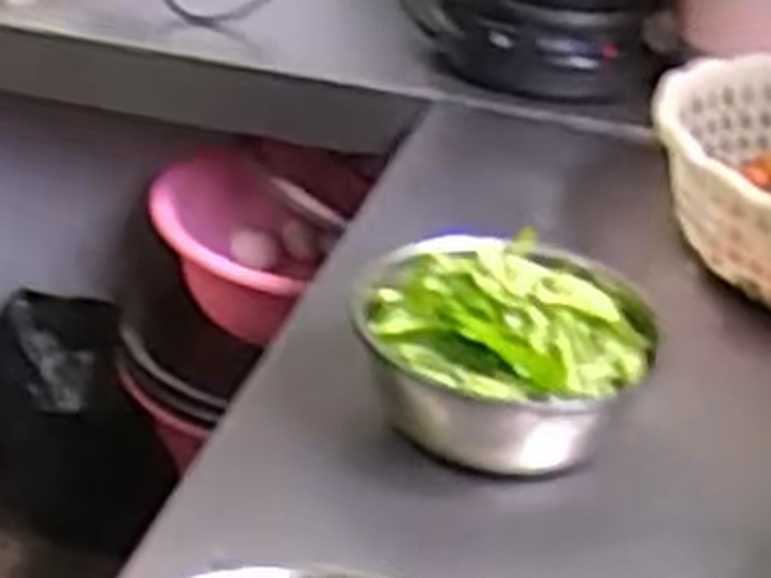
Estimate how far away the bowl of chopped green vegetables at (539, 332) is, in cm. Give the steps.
Edge pixels: (359, 338), (660, 338)
Real size ~ 18.4 cm
Size in pixels = 660 - 359 = 301 px
Focal length ~ 1420 px
Distance = focal length * real size / size in pixels = 1420 * 18.4 / 301 = 86.8 cm
